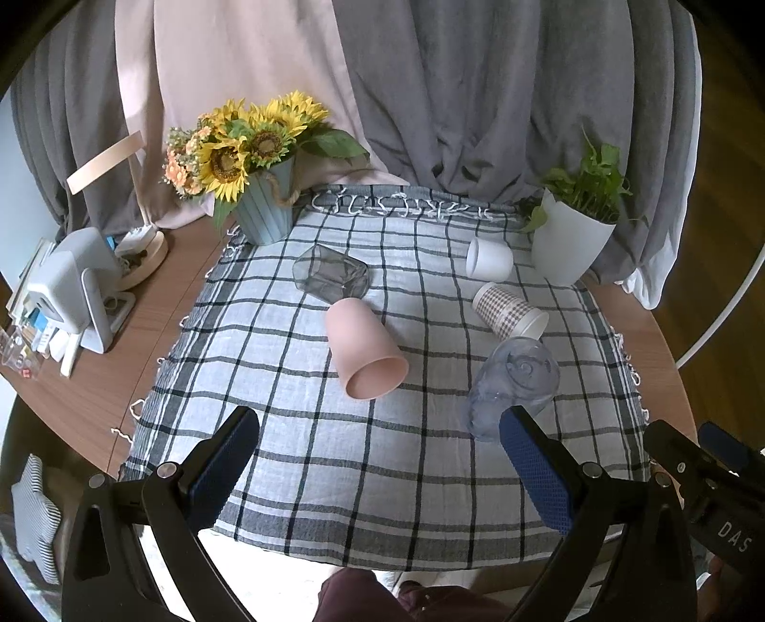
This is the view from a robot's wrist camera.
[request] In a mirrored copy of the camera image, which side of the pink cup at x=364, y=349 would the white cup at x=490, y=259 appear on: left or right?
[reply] Left.
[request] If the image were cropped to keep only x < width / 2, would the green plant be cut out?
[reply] Yes.
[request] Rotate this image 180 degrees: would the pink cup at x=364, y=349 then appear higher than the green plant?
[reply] Yes.
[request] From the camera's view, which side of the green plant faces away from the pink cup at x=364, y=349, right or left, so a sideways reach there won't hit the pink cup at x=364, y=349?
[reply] Right.
